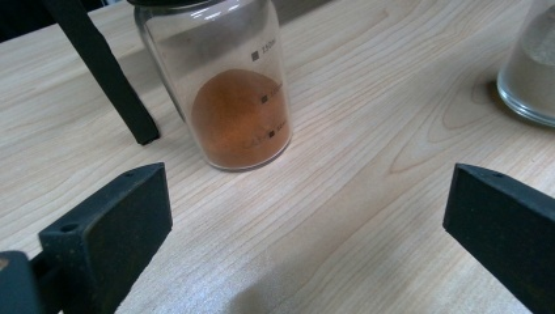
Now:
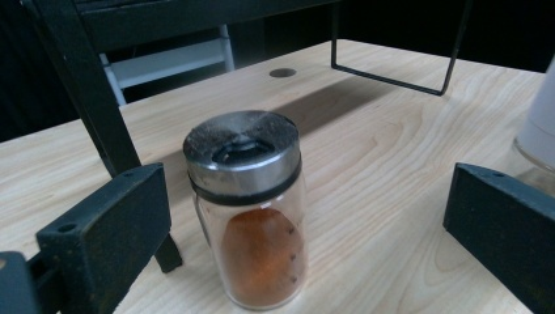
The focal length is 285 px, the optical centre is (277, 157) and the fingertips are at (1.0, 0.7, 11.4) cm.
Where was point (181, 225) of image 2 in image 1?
[160, 108]
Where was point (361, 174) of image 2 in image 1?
[366, 45]
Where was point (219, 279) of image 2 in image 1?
[195, 146]
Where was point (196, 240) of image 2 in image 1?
[175, 116]
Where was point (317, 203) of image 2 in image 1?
[310, 75]
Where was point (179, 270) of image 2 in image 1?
[157, 142]
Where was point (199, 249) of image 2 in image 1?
[178, 124]
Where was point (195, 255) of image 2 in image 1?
[173, 129]
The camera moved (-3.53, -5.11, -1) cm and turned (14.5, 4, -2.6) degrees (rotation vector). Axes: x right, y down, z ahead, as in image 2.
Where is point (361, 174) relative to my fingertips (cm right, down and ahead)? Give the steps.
In image 1: (366, 45)
Lens distortion: small
With the camera's turn undone = (366, 45) rotated by (-14.5, -4, 2.6) degrees = (343, 127)
Parallax in y = 127 - 174 = -47 px
Pixels from centre = 127 - 157 = -30 px
Depth = (focal length * move down - pixels from centre * move ahead) / parallax = (285 * (-5.11) - (-30) * (-1)) / (-47) = (-1456.35 - 30) / (-47) = -1486.35 / (-47) = 31.6 cm
Right of the camera = (x - centre x) * depth / focal length = (361 - 277) * 31.6 / 285 = 9.3 cm
Down from the camera = (y - centre y) * depth / focal length = (174 - 157) * 31.6 / 285 = 1.9 cm
Offset = (right, down, depth) - fingertips = (9.3, 1.9, 31.6) - (1.0, 0.7, 11.4) = (8.3, 1.2, 20.2) cm
Between the fingers? no
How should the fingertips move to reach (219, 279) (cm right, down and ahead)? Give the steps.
In image 1: (195, 146)
Lens distortion: small
With the camera's turn undone = (195, 146) rotated by (-14.5, -4, 2.6) degrees = (170, 215)
Parallax in y = 215 - 279 = -64 px
Pixels from centre = 215 - 157 = 58 px
Depth = (focal length * move down - pixels from centre * move ahead) / parallax = (285 * (-5.11) - 58 * (-1)) / (-64) = (-1456.35 - (-58)) / (-64) = -1398.35 / (-64) = 21.8 cm
Right of the camera = (x - centre x) * depth / focal length = (219 - 277) * 21.8 / 285 = -4.4 cm
Down from the camera = (y - centre y) * depth / focal length = (279 - 157) * 21.8 / 285 = 9.3 cm
Offset = (right, down, depth) - fingertips = (-4.4, 9.3, 21.8) - (1.0, 0.7, 11.4) = (-5.4, 8.6, 10.4) cm
Between the fingers? no
